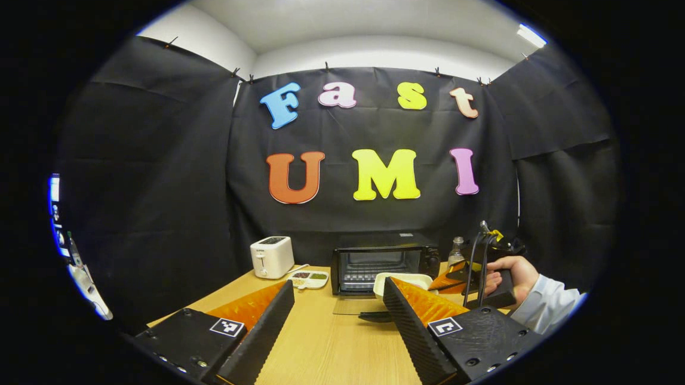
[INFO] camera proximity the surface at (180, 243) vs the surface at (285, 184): The surface at (180, 243).
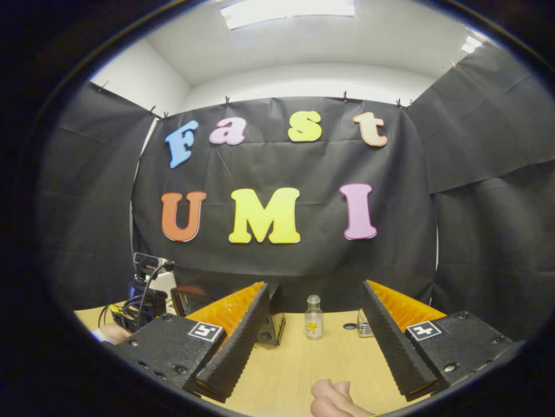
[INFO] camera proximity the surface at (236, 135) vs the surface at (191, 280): The surface at (191, 280).
